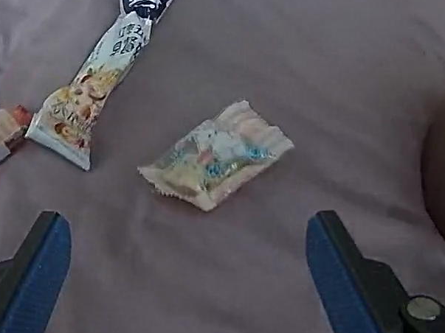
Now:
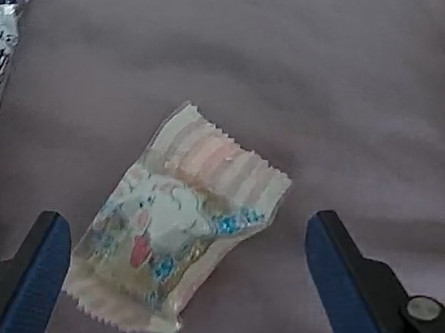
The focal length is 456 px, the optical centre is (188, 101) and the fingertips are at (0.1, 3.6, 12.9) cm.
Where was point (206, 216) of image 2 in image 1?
[245, 147]
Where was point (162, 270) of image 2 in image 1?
[212, 172]
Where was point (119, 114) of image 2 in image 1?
[200, 95]
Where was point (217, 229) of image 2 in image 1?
[249, 154]
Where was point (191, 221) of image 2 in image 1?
[237, 144]
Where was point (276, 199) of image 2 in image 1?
[283, 150]
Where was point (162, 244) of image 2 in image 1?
[218, 153]
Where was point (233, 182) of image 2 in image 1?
[262, 138]
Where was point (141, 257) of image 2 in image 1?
[201, 164]
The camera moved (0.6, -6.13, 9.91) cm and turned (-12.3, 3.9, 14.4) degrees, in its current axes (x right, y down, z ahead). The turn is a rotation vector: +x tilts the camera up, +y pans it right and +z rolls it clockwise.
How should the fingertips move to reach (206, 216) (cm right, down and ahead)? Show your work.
Match in image 1: (245, 147)
Lens distortion: small
Without the rotation = (245, 147) rotated by (12.3, -3.9, -14.4) degrees = (211, 38)
Parallax in y = 38 - 216 = -178 px
Pixels from centre = 38 - 101 = -63 px
Depth = (focal length · move down - pixels from centre · move ahead) / parallax = (456 · (-6.13) - (-63) · 9.91) / (-178) = (-2795.28 - (-624.33)) / (-178) = -2170.95 / (-178) = 12.2 cm
Right of the camera = (x - centre x) · depth / focal length = (206 - 188) · 12.2 / 456 = 0.5 cm
Down from the camera = (y - centre y) · depth / focal length = (216 - 101) · 12.2 / 456 = 3.1 cm
Offset = (right, down, depth) - fingertips = (0.5, 3.1, 12.2) - (0.1, 3.6, 12.9) = (0.4, -0.5, -0.7) cm
Between the fingers? yes
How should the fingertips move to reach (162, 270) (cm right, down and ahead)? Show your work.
Match in image 1: (212, 172)
Lens distortion: small
Without the rotation = (212, 172) rotated by (12.3, -3.9, -14.4) degrees = (186, 70)
Parallax in y = 70 - 270 = -200 px
Pixels from centre = 70 - 101 = -31 px
Depth = (focal length · move down - pixels from centre · move ahead) / parallax = (456 · (-6.13) - (-31) · 9.91) / (-200) = (-2795.28 - (-307.21)) / (-200) = -2488.07 / (-200) = 12.4 cm
Right of the camera ≈ -0.7 cm
Down from the camera ≈ 4.8 cm
Offset = (right, down, depth) - fingertips = (-0.7, 4.8, 12.4) - (0.1, 3.6, 12.9) = (-0.8, 1.2, -0.5) cm
Between the fingers? maybe
